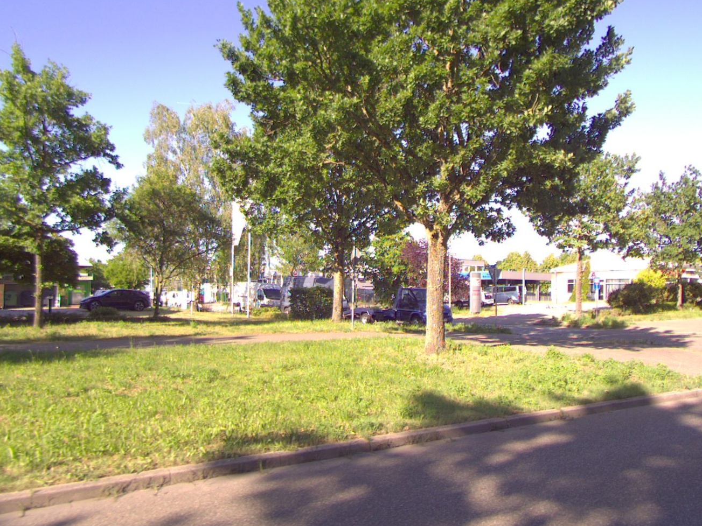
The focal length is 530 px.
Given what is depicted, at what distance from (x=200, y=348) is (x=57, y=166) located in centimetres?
710

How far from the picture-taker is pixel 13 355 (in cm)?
1001

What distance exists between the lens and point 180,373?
28.8 feet

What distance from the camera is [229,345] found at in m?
12.5

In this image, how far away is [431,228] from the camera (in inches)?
484

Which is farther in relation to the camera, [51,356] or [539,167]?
[539,167]

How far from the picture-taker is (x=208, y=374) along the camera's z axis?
28.9 feet

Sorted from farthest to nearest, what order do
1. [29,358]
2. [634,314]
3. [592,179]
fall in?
[634,314] → [592,179] → [29,358]

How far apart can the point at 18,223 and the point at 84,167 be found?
12.5 ft

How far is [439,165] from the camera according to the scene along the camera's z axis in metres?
11.2

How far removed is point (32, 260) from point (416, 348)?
547 inches

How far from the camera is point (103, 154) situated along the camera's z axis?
1577 centimetres

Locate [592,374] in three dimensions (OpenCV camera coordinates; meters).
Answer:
(4.06, 1.80, 9.01)

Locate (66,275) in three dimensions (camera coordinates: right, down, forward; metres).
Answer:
(-10.13, 0.43, 18.50)

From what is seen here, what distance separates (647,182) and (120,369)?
3774cm

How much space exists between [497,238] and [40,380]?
11.8 meters

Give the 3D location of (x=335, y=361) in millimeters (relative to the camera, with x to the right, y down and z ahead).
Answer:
(-283, 1743, 9681)

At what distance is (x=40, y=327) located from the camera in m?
14.9

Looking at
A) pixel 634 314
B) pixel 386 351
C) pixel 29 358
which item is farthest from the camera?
pixel 634 314

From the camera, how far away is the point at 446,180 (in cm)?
1220

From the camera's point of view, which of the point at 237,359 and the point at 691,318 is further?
the point at 691,318

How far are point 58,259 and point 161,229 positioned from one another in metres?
3.83

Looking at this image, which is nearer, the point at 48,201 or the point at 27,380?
the point at 27,380
